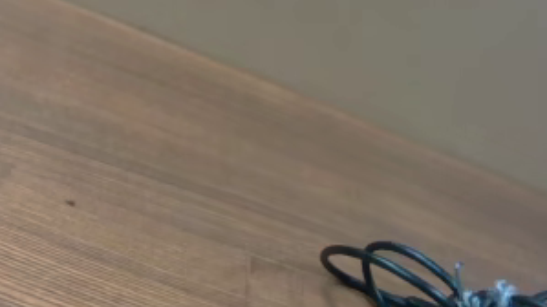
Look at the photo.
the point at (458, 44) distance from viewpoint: 632mm
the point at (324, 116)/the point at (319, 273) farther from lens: The point at (324, 116)
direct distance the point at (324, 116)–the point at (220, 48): 130mm
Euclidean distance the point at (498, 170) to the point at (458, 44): 168mm
